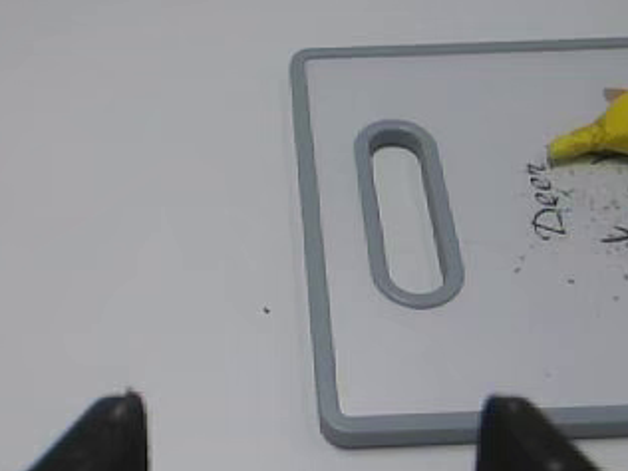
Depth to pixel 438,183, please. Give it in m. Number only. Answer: 0.467
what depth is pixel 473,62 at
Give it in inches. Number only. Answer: 20.7
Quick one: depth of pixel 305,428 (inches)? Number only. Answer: 15.2
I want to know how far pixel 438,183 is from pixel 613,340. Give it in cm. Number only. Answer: 11.0
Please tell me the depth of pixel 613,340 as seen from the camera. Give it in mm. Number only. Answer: 410
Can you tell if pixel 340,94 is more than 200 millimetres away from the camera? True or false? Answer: true
